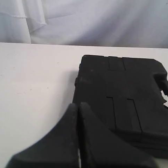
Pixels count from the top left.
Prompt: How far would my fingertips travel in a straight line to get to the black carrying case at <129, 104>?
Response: 19cm

